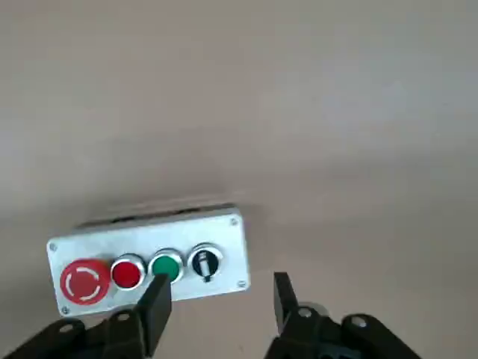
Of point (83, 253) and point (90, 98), point (83, 253) is higher.
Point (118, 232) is 7.2 centimetres above the tabletop.
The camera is 32.0 centimetres above the tabletop.
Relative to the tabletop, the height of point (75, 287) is 9.0 centimetres.
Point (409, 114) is 0.0 centimetres above the tabletop.
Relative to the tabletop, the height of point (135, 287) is 8.4 centimetres.
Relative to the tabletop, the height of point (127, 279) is 8.5 centimetres.
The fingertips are 17.0 centimetres off the tabletop.
